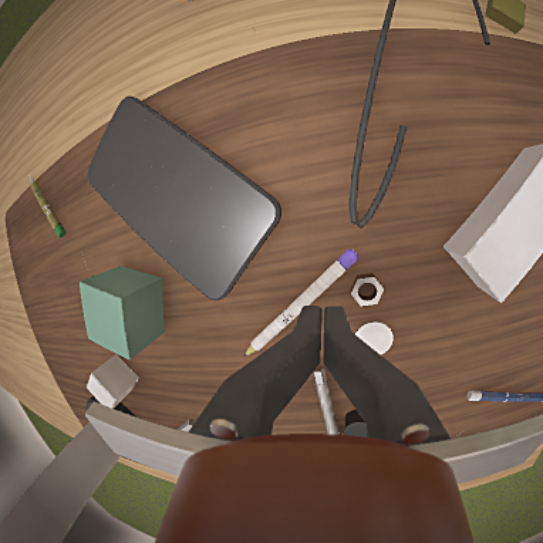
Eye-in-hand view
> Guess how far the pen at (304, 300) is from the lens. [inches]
6
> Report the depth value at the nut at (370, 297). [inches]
6
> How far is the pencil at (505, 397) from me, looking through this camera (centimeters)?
13
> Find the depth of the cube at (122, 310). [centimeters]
14
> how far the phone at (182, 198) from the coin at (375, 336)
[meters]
0.14
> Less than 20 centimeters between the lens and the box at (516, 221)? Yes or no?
Yes.
